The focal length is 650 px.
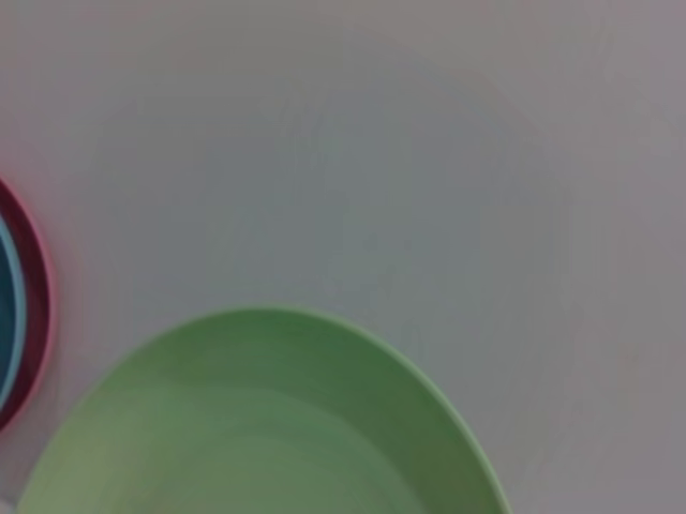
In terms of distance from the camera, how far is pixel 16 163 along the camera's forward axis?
37.1cm

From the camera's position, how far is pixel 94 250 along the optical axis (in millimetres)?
367

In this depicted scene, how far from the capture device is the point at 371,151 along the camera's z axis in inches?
13.76

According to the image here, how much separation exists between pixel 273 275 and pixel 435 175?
0.10m

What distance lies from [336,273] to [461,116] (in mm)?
107

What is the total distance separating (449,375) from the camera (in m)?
0.34

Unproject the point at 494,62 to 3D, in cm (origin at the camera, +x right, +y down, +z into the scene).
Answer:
(7.3, -9.9, 33.0)

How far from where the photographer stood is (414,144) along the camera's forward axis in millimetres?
345

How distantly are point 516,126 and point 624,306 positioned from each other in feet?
0.34

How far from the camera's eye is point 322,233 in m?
0.36

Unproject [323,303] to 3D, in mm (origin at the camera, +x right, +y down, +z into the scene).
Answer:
(-15, 25, 355)

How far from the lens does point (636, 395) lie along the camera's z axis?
32.0 centimetres

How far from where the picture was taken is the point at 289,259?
14.19 inches

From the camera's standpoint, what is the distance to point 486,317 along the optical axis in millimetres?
335

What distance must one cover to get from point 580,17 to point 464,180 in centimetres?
9.4

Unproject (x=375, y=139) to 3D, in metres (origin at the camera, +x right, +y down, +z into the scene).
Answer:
(0.014, -0.064, 0.348)

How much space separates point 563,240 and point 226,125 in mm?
188
